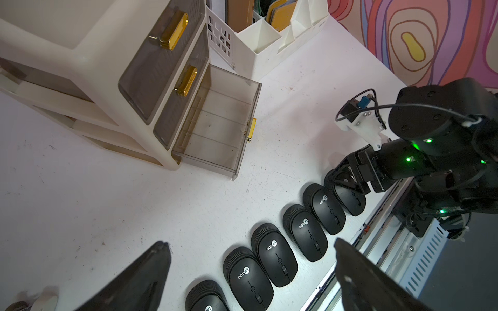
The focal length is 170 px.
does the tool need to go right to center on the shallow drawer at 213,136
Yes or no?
No

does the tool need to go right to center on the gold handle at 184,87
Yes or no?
No

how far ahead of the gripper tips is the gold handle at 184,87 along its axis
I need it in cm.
19.5

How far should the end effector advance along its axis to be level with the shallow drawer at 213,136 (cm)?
28.3

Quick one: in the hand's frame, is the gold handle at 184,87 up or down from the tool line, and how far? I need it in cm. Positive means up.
5.4

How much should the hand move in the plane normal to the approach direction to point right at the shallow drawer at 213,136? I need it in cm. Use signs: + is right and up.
[-7.6, -5.0]

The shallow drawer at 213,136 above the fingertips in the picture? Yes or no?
Yes

